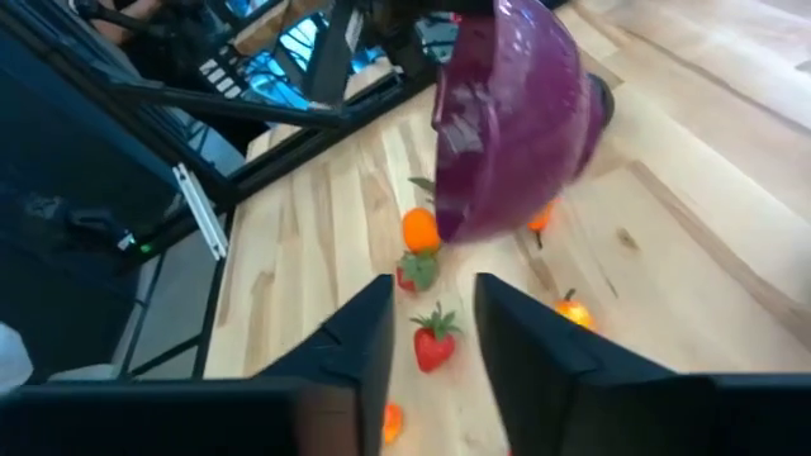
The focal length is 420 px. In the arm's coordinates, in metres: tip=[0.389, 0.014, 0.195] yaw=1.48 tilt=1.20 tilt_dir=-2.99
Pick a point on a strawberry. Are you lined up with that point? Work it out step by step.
Strawberry: pixel (415, 274)
Spot straight below the gripper: below the picture
Error right in the picture ≈ -0.107 m
Error up in the picture ≈ 0.161 m
Picture right, in the arm's axes = (cos(yaw), sin(yaw)) = (cos(1.48), sin(1.48)) = (0.091, 0.996)
Picture up, in the arm's axes = (-sin(yaw), cos(yaw)) = (-0.996, 0.091)
Move = error right * picture right + error up * picture up = -0.107 * (0.091, 0.996) + 0.161 * (-0.996, 0.091) = (-0.170, -0.092) m
New position = tip + move = (0.389, 0.014) + (-0.170, -0.092) = (0.219, -0.078) m
Distance to move = sqrt((-0.170)^2 + (-0.092)^2) = 0.193 m
Lined up (within 0.02 m)? 0.193 >= 0.02, so no
